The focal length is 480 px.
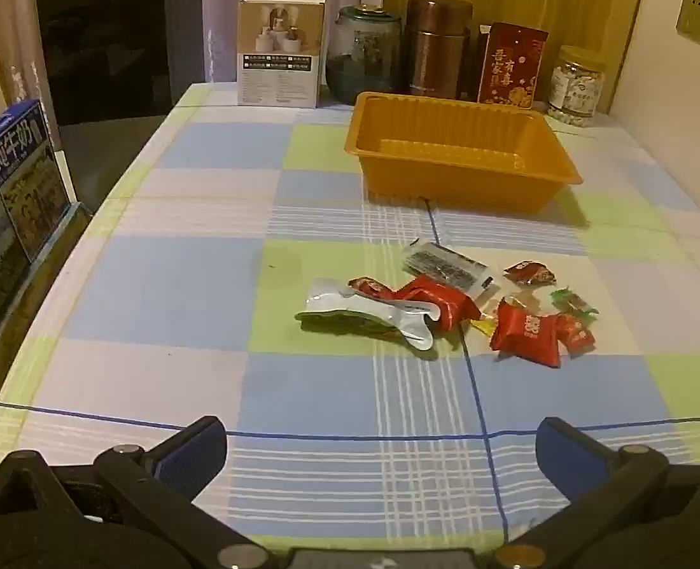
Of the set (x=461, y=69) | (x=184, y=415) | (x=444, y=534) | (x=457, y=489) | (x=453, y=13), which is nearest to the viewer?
(x=444, y=534)

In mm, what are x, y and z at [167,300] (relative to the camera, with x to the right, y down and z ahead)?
(-163, 13, 403)

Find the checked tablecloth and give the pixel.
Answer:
[172, 298]

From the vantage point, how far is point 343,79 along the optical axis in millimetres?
741

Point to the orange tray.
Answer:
[462,154]

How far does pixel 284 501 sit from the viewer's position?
0.28 m

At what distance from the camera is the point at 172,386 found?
0.34 m

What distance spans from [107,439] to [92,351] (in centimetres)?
9.0

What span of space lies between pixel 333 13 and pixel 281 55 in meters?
0.16

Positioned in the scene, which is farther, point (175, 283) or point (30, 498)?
point (175, 283)

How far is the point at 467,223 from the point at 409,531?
1.162ft

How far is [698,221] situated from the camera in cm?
57.5

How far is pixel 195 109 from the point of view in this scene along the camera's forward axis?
727 millimetres

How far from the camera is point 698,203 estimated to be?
615 mm

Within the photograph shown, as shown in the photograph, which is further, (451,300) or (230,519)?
(451,300)

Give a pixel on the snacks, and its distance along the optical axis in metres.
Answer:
(446, 301), 0.383 metres

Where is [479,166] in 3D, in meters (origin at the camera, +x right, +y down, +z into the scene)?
(0.139, -0.130, 0.493)

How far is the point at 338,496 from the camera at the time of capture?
28.1cm

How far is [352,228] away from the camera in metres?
0.50

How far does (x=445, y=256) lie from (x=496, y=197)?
5.74 inches
